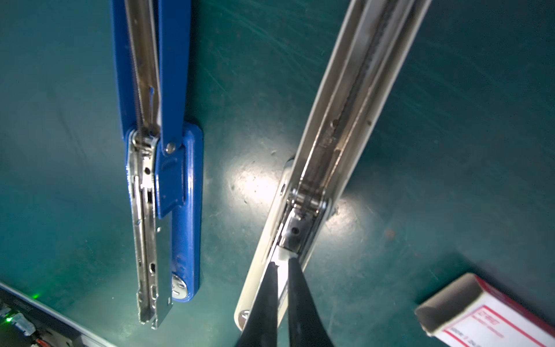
**how about the surface at (224, 315), is it farther than 0.26 meters from the camera**
nope

**how about the surface at (94, 242), is it farther than 0.41 meters from the camera**
nope

**how about the surface at (349, 274), is it farther than 0.072 meters from the camera**
yep

**how about the surface at (188, 22), is it farther than 0.14 meters from the camera**
nope

**how about the surface at (473, 277), is it farther than 0.066 meters from the camera**
yep

**how about the surface at (142, 47), is it farther than 0.2 meters from the camera**
nope

**How far away from the viewer does the surface at (308, 62) sit? Round it.**
approximately 0.09 meters

